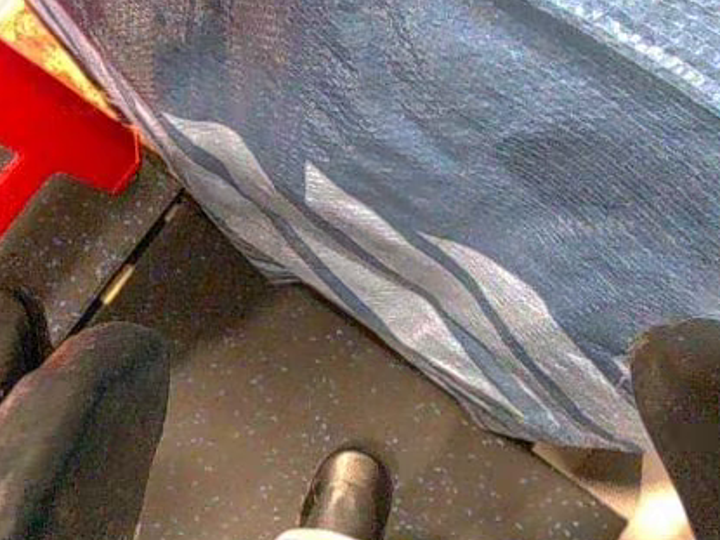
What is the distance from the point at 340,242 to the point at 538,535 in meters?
0.414

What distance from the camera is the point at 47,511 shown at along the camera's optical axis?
0.199ft

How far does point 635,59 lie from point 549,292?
0.117m

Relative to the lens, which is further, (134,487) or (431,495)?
(431,495)

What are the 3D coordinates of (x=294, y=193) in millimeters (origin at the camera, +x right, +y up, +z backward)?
(-28, 33, -300)

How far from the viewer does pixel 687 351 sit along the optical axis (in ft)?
0.303

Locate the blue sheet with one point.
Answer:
(477, 110)

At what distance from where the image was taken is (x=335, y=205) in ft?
0.935

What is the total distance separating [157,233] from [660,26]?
0.580m

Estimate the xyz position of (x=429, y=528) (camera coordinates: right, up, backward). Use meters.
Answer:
(0.062, -0.230, -0.624)

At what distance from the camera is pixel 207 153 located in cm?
32.9

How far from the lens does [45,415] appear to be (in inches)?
2.61

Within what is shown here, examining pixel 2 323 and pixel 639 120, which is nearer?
pixel 639 120

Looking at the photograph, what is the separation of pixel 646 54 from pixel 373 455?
537 mm

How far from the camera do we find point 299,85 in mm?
222

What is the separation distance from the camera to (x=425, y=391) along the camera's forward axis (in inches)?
24.77

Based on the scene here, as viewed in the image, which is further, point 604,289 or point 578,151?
point 604,289

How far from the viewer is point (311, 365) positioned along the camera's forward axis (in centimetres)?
63.6
